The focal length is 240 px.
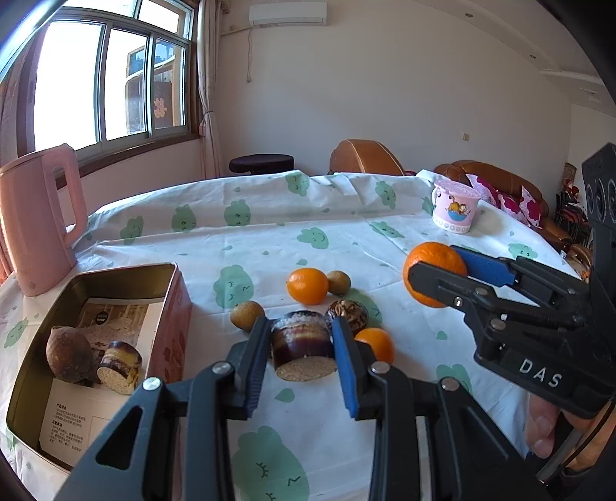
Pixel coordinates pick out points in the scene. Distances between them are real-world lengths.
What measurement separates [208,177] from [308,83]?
1.408 m

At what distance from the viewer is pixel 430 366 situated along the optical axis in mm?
162

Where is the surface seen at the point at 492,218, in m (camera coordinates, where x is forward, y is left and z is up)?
(0.375, -0.409, 0.098)

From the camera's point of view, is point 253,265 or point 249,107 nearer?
point 253,265

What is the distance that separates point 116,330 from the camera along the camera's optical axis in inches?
6.89

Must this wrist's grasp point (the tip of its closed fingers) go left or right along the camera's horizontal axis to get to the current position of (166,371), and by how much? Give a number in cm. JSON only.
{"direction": "left", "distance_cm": 9.0}

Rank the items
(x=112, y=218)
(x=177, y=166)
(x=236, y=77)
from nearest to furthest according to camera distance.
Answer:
(x=112, y=218)
(x=177, y=166)
(x=236, y=77)

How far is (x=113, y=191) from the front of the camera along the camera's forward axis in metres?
0.998

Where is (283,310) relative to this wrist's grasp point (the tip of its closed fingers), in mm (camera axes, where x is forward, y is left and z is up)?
(88, 16, -9)

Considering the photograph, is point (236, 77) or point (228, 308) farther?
point (236, 77)

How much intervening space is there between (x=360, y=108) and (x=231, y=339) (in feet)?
8.363

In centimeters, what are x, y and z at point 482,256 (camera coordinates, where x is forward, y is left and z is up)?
(12.8, -12.6, 0.5)

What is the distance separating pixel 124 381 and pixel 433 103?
300.2 cm

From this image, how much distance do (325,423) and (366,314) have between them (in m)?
0.098

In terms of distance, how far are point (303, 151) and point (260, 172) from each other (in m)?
0.657

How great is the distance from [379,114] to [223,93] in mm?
1651

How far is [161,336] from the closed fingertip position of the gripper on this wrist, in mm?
95

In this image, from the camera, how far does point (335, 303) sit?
0.199 meters

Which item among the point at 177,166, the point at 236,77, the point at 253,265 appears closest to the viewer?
the point at 253,265

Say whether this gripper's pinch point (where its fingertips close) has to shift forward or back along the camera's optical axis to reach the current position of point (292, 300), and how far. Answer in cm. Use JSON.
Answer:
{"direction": "forward", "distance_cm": 9.9}

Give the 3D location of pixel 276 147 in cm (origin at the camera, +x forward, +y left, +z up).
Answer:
(225.3, 26.5, 122.7)

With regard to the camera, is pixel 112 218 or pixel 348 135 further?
pixel 348 135

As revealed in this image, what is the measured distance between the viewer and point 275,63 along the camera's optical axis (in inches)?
68.55

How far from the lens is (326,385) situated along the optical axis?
0.155m

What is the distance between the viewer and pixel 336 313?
19.2cm

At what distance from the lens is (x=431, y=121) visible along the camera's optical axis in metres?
1.979

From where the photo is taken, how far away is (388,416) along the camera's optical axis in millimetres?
54
